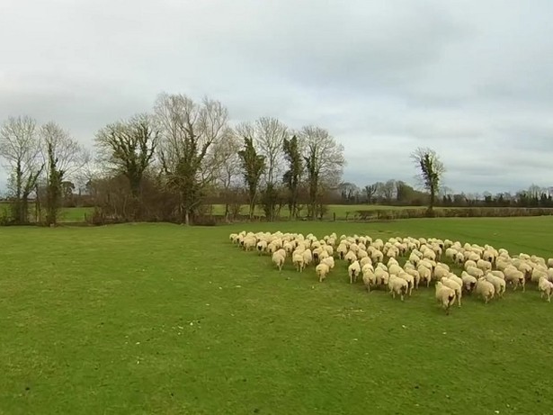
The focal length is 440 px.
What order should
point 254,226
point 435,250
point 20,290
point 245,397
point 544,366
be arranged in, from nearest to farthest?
point 245,397 < point 544,366 < point 20,290 < point 435,250 < point 254,226

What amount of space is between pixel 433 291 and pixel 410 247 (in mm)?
8745

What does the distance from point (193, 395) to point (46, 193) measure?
50.3 metres

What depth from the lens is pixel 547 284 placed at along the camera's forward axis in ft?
45.2

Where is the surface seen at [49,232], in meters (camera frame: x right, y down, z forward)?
(-19.48, 2.16, 38.20)

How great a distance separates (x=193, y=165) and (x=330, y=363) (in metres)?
43.6

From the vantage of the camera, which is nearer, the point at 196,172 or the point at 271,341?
the point at 271,341

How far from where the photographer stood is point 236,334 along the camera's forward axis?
10.3 meters

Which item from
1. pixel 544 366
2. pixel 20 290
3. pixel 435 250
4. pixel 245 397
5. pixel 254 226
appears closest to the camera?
pixel 245 397

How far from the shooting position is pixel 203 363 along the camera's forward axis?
8.67 m

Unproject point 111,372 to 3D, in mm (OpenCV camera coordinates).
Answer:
(-3070, 3059, 8233)

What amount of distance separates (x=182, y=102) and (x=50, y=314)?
142 feet

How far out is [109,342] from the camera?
31.9ft

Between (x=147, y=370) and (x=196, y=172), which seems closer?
(x=147, y=370)

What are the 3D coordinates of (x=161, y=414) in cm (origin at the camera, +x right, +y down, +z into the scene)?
(-179, 322, 686)

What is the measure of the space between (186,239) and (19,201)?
30.4 metres

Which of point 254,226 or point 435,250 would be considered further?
point 254,226

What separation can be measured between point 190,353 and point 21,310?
5.90 metres

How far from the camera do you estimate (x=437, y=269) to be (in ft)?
52.1

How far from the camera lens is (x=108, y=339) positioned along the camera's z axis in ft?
32.4

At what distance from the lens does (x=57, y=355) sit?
29.5ft

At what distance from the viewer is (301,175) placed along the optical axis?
63496mm

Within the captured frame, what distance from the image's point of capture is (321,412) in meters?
6.94
